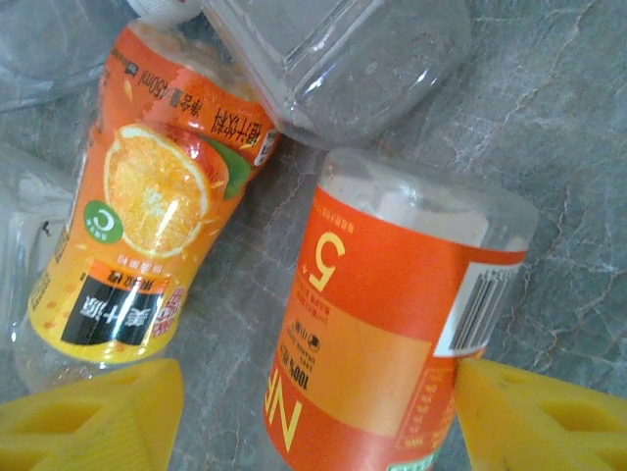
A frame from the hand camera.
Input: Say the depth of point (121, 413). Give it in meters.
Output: 0.067 meters
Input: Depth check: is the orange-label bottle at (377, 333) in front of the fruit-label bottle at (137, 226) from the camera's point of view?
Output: yes
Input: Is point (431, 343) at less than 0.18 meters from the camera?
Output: yes
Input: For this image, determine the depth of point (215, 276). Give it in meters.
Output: 0.190 meters
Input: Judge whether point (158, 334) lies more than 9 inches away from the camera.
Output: no
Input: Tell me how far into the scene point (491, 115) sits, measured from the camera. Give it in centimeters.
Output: 12.8 centimeters
